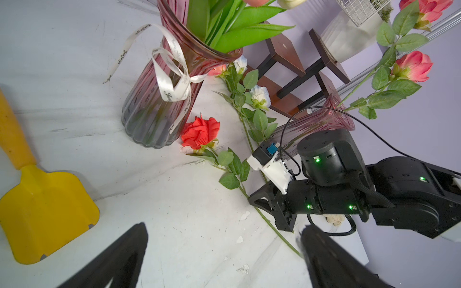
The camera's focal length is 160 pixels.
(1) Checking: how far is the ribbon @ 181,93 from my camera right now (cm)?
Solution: Estimated at 15.2cm.
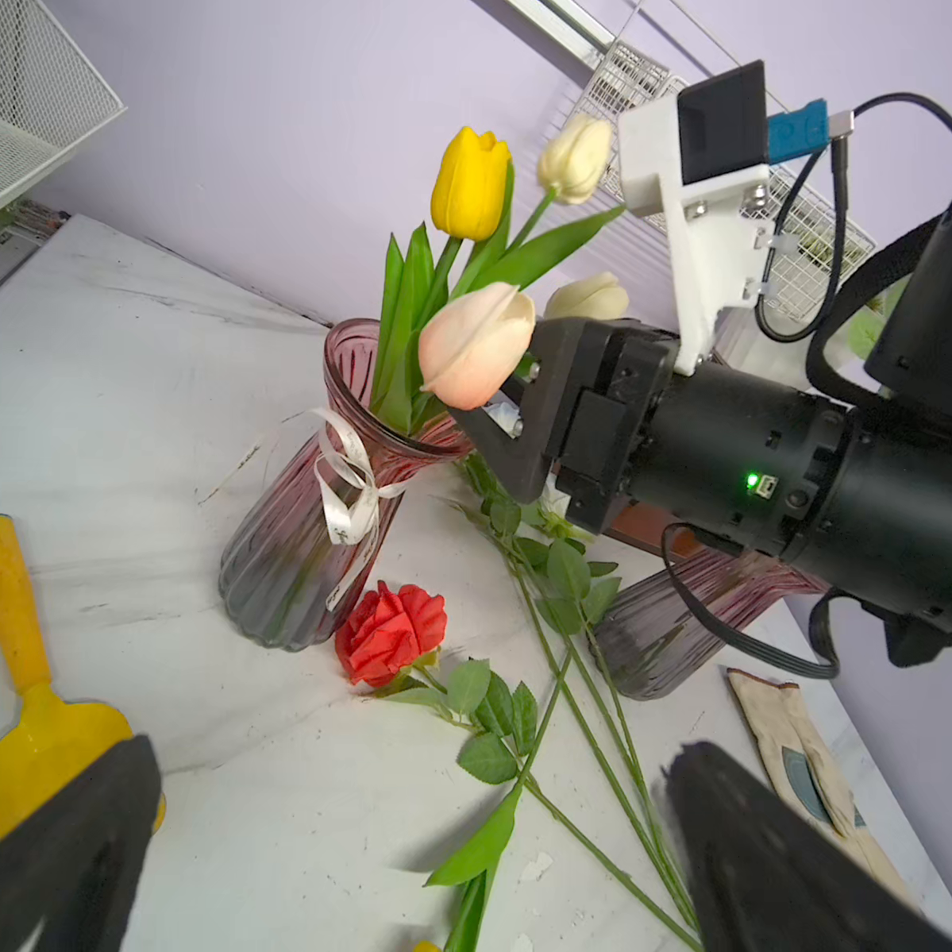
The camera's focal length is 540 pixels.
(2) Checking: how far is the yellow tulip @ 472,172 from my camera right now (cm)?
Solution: Estimated at 24.4cm.
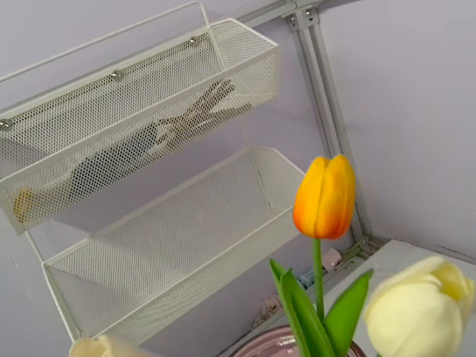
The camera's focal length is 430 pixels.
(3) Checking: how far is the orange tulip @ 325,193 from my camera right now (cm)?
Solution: Estimated at 23.2cm.
